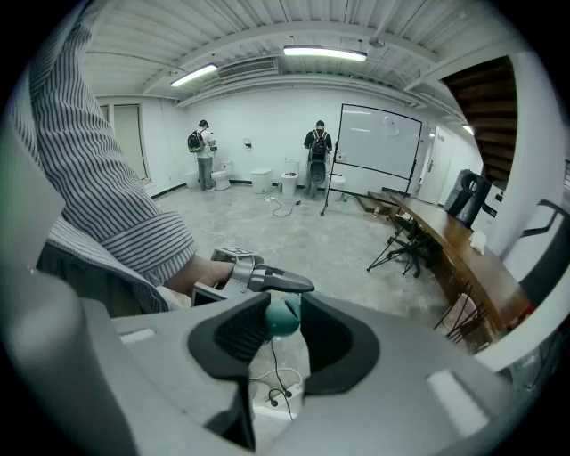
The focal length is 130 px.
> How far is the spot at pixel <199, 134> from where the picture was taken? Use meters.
2.47
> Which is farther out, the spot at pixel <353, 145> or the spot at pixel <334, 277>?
spot at pixel <353, 145>
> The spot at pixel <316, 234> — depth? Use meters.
1.67
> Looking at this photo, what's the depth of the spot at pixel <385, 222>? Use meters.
2.10
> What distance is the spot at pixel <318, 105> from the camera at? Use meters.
2.43
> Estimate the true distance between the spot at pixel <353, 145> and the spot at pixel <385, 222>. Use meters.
1.43
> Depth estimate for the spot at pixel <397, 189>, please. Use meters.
2.84
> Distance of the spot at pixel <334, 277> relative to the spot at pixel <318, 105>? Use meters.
3.54
